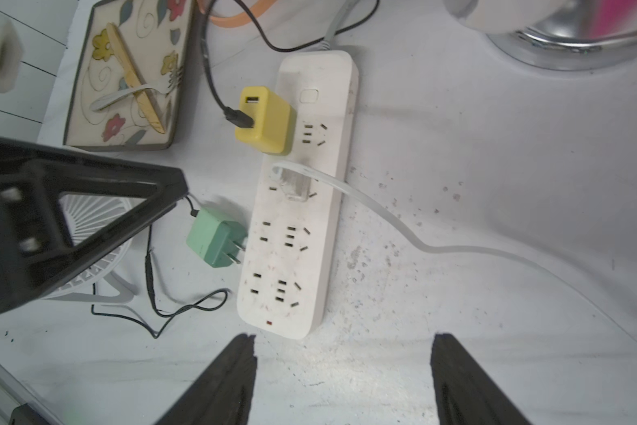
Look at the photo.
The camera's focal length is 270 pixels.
How much does the wrist need to advance for the fingertips to be even with the yellow adapter at x=261, y=105? Approximately 14.4 cm.
How far must the end effector move forward until its tips are level with the green adapter at x=215, y=237? Approximately 14.8 cm.
In the wrist camera image, does the gripper need to move up or down to point straight at the yellow adapter at x=261, y=105? Up.
